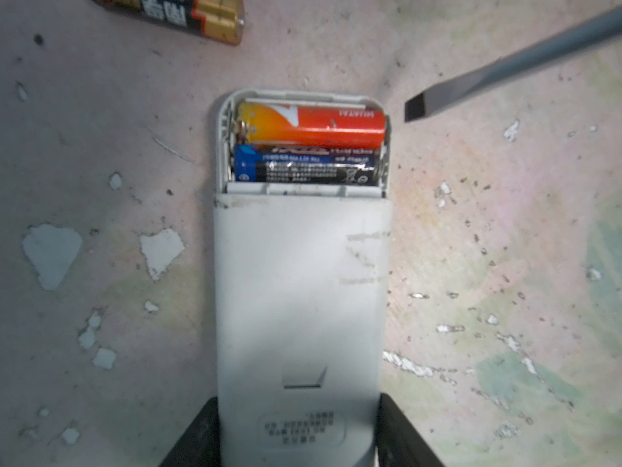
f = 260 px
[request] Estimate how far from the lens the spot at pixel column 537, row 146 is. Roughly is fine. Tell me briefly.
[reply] Approximately 101 millimetres.
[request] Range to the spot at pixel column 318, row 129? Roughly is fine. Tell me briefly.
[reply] That's 81 millimetres.
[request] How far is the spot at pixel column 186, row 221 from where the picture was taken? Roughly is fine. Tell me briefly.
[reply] 87 millimetres from the camera.
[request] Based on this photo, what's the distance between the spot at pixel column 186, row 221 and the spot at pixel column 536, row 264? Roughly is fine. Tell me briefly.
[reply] I'd say 130 millimetres.
